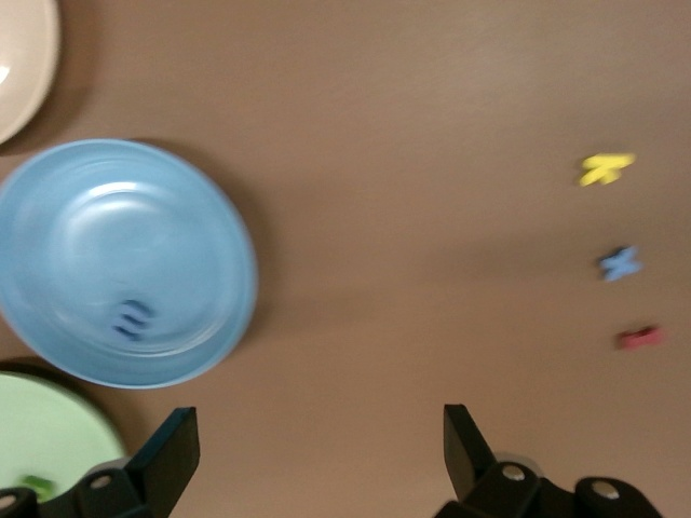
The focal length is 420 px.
Suppose you drive the end effector forward by 0.39m. Would you still come up short of the small blue letter at (x=621, y=262)? Write 1 for yes and 0 for no.
0
How much do the fingers need to go left or right to get in line with the small blue letter at (x=621, y=262)? Answer in meters. Round it. Just the number. Count right as positive.
+0.24
